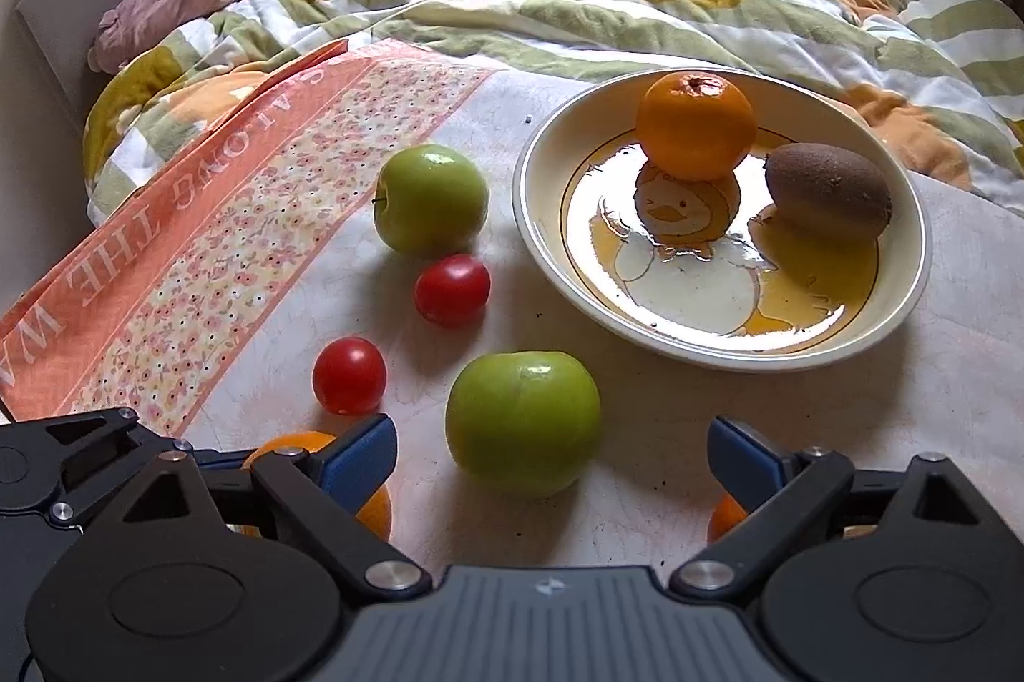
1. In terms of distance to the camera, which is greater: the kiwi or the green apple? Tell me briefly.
the kiwi
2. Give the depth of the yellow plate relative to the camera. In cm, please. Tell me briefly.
It's about 18.2cm away.
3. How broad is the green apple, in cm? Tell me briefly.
I'd say 5.1cm.
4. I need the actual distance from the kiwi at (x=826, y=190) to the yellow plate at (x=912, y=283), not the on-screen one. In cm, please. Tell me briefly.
Just about 5.7cm.
